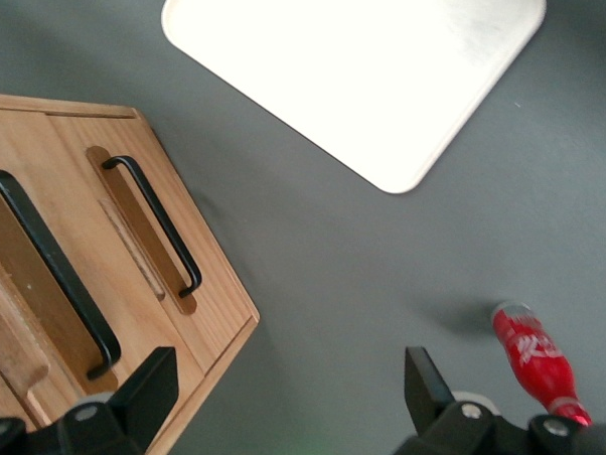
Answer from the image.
Distance from camera: which is greater, the point at x=601, y=235 or the small red bottle seen at x=536, y=359? The point at x=601, y=235.
Give the depth of the point at x=342, y=107 relative to the camera. (in inches) 18.5 inches.
What depth does the camera see the point at x=253, y=276 at in inches? 22.1 inches.
Find the depth of the point at x=94, y=127. (in inches) 17.1 inches.
farther from camera: the point at x=56, y=340 or the point at x=597, y=296? The point at x=597, y=296.
How much distance separates the camera from the point at x=437, y=73 in inches? 17.3 inches.
